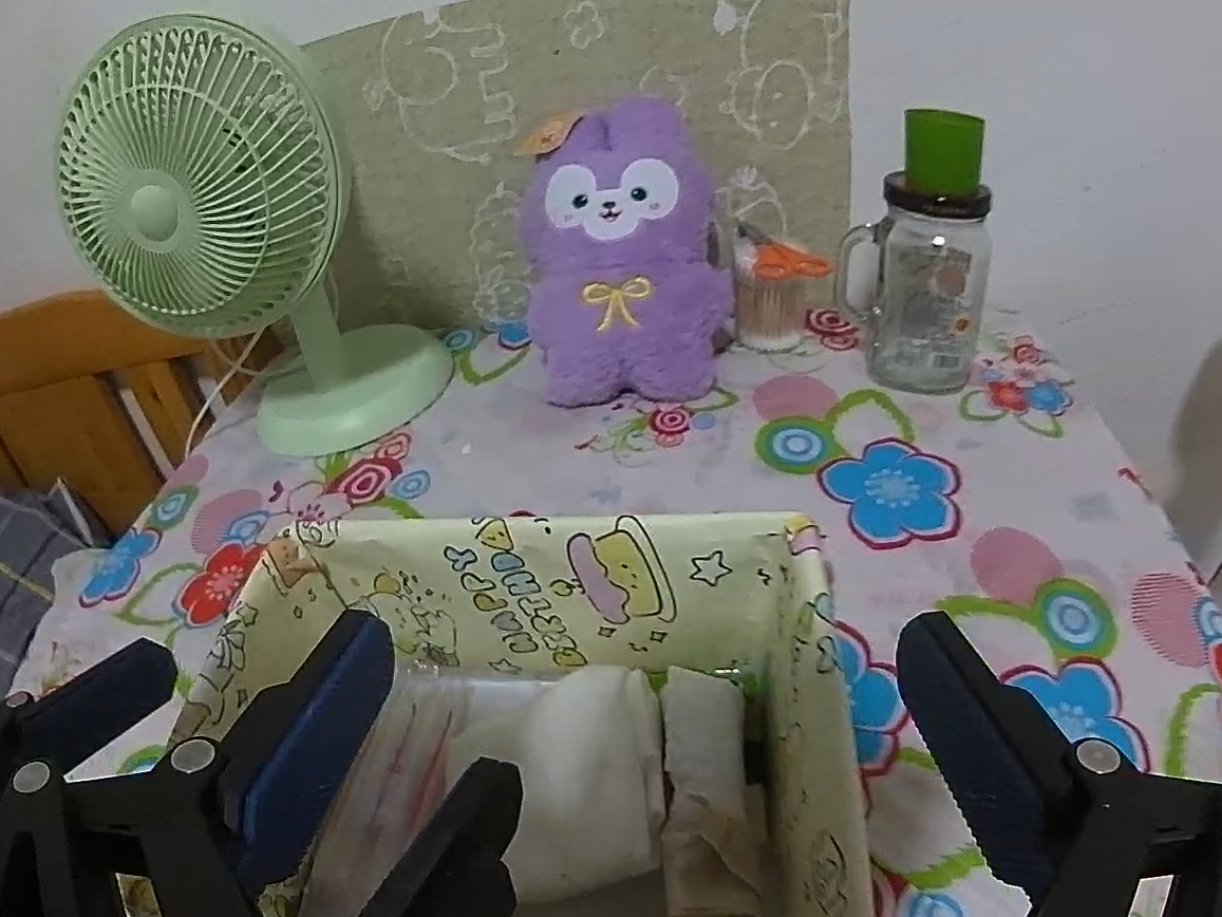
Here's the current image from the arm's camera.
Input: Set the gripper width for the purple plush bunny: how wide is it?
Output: 13.3 cm
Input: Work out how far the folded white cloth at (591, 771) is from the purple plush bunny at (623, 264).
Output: 31.2 cm
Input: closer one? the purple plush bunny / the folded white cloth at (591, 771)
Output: the folded white cloth
